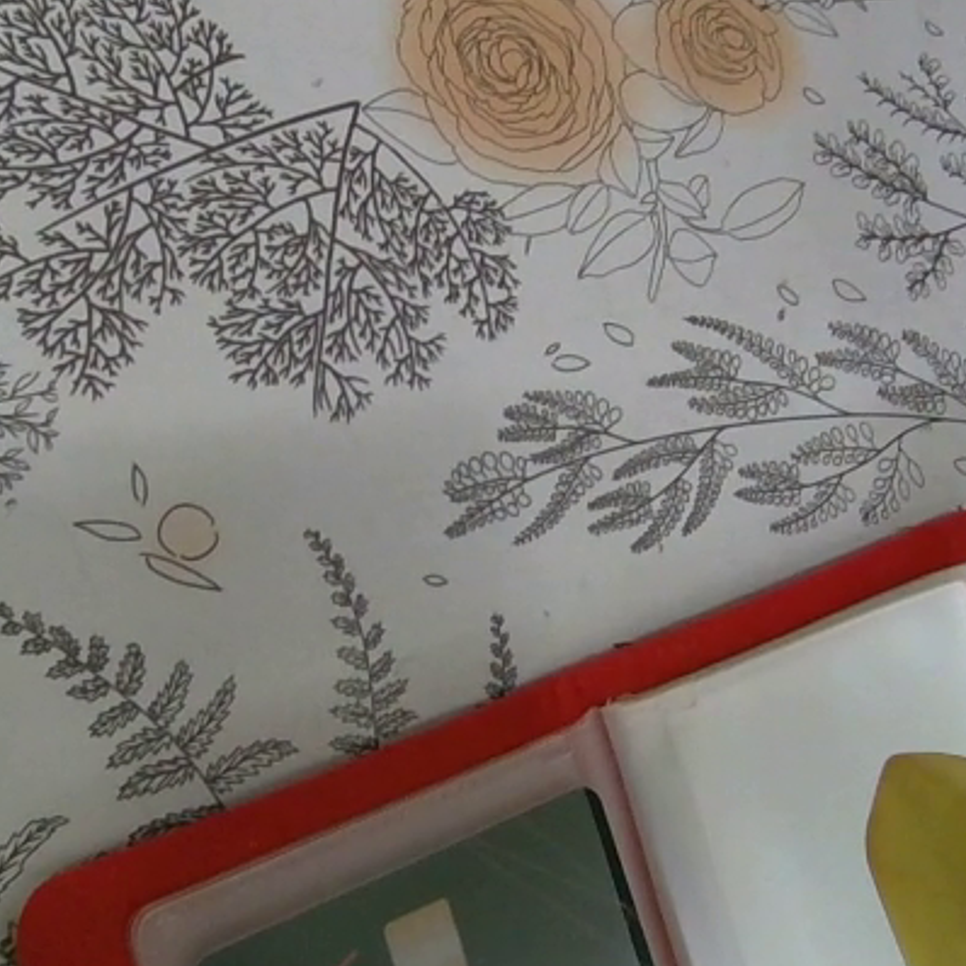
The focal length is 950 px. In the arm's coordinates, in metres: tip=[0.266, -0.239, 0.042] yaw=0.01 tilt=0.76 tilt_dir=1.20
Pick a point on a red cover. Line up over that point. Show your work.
Red cover: pixel (76, 923)
Spot straight below the gripper: (329, 790)
Gap right in the picture ≈ -0.029 m
Gap up in the picture ≈ -0.014 m
Picture right, in the arm's axes = (cos(yaw), sin(yaw)) = (cos(0.01), sin(0.01)) = (1.000, 0.010)
Picture up, in the arm's axes = (-sin(yaw), cos(yaw)) = (-0.010, 1.000)
Move = gap right × picture right + gap up × picture up = -0.029 × (1.000, 0.010) + (-0.014) × (-0.010, 1.000) = (-0.029, -0.014) m
Target = tip + move = (0.266, -0.239) + (-0.029, -0.014) = (0.237, -0.253) m
Distance to move = √((-0.029)² + (-0.014)²) = 0.032 m
Already lined up (within 0.02 m)? 0.032 ≥ 0.02, so no
